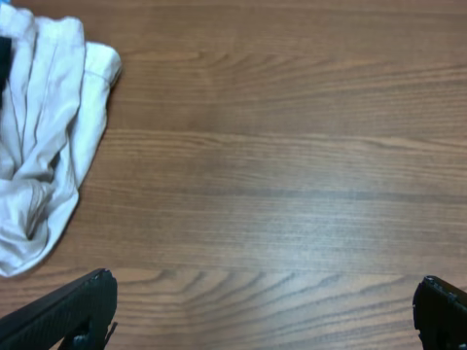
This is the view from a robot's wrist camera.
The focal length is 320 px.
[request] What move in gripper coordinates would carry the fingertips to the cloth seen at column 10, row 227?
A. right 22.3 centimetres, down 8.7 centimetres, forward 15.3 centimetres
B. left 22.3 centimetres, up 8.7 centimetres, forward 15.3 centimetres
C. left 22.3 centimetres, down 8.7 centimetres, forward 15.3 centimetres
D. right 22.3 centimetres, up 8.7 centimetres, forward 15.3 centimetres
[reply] C
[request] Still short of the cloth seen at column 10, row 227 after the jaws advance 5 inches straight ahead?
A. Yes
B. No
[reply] A
